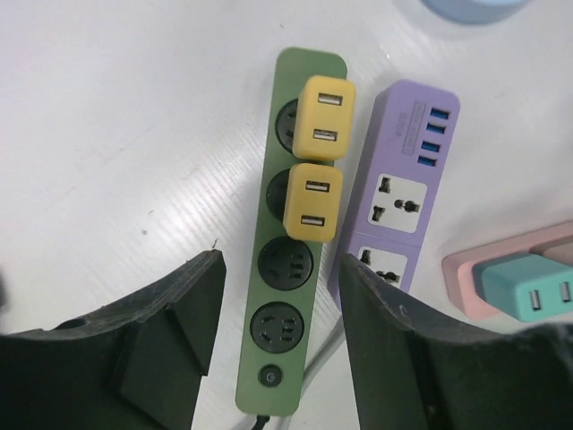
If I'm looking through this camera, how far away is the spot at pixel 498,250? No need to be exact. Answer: 247 mm
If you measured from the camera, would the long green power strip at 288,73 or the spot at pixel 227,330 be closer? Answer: the long green power strip at 288,73
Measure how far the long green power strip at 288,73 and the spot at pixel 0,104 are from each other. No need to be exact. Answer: 200 mm
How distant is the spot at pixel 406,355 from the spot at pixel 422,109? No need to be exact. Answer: 195 mm
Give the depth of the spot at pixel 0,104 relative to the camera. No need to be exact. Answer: 239 mm
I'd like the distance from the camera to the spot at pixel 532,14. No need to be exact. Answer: 246 mm
